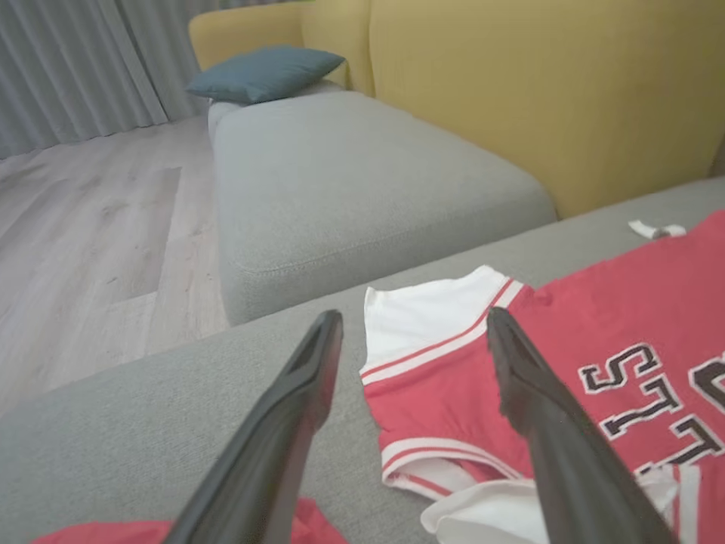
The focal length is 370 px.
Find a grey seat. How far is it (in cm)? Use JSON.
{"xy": [101, 454], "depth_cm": 25.5}
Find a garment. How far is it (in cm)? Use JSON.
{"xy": [682, 335], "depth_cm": 27.5}
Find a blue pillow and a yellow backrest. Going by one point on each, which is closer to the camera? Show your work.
Blue pillow: pixel (266, 74), depth ≈ 134.0 cm
Yellow backrest: pixel (588, 85), depth ≈ 55.5 cm
Depths: 55.5 < 134.0
Closer: yellow backrest
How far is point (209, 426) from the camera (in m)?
0.26
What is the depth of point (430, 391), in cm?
25.4
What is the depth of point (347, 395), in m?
0.27
